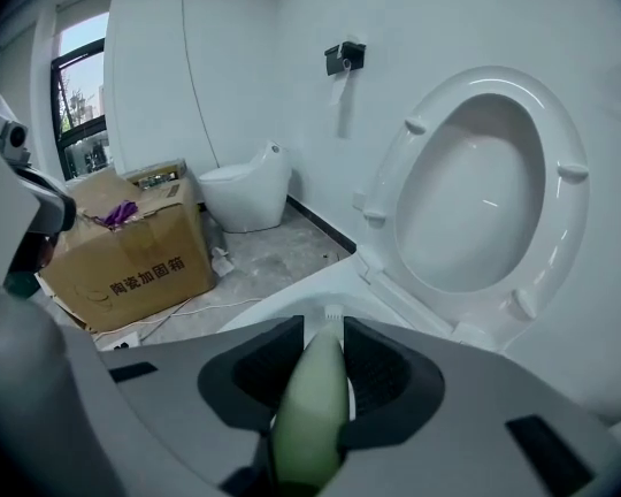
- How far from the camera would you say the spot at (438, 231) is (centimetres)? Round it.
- 27 centimetres.
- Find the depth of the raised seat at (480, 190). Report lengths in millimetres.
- 200 millimetres.
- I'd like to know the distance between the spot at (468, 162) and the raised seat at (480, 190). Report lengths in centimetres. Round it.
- 5 centimetres.
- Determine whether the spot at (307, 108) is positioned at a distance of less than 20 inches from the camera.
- No.
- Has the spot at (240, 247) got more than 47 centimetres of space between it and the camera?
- Yes.
